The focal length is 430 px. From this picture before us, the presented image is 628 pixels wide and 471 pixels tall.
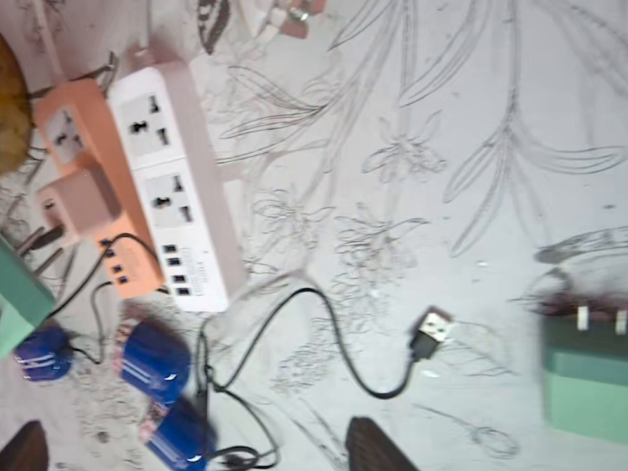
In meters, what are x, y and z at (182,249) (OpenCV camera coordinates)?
(-0.090, 0.009, 0.282)

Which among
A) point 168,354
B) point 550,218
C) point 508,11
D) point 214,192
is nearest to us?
point 508,11

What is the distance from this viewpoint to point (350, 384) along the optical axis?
0.319 metres

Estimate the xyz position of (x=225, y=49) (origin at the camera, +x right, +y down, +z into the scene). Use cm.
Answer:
(-5.4, -10.7, 25.2)

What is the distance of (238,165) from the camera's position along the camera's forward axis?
0.918 feet

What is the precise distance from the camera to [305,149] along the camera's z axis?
0.864 feet

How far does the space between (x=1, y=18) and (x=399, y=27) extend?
313 millimetres

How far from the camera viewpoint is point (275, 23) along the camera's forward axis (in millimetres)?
211

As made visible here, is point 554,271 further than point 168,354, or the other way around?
point 168,354

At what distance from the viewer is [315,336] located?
31.3cm

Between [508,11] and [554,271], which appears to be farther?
[554,271]

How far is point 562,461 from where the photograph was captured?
0.956 feet

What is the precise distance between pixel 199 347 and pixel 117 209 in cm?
13.4

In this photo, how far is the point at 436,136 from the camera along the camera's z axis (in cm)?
24.2

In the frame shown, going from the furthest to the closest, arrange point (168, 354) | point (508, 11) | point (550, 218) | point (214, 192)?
1. point (168, 354)
2. point (214, 192)
3. point (550, 218)
4. point (508, 11)

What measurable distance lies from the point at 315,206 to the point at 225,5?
126 mm

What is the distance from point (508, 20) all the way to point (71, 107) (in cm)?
25.8

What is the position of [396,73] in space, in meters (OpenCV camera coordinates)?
(0.039, -0.078, 0.234)

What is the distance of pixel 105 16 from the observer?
0.267 metres

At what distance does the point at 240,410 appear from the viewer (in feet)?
1.206

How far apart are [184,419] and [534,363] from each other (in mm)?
260

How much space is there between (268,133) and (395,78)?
0.077m

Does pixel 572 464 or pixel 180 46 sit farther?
pixel 572 464
